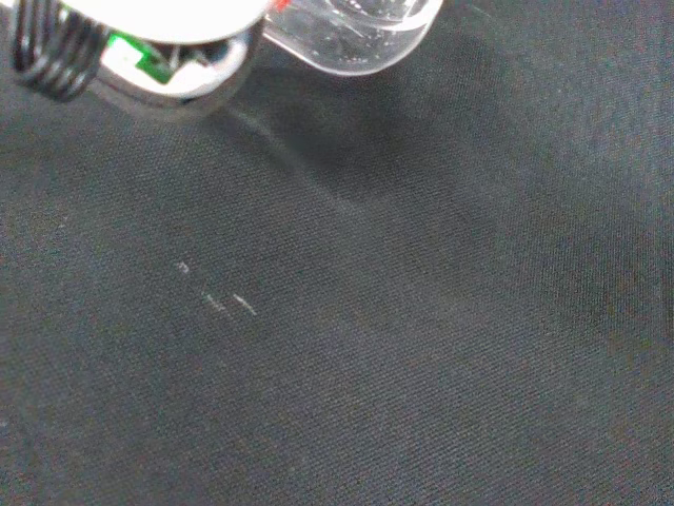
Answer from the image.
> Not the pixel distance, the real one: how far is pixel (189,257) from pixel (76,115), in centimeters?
4.2
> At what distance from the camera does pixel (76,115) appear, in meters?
0.144
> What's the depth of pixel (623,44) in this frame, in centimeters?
18.9
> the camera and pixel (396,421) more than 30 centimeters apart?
no
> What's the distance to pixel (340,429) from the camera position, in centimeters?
13.0
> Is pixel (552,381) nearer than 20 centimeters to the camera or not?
yes
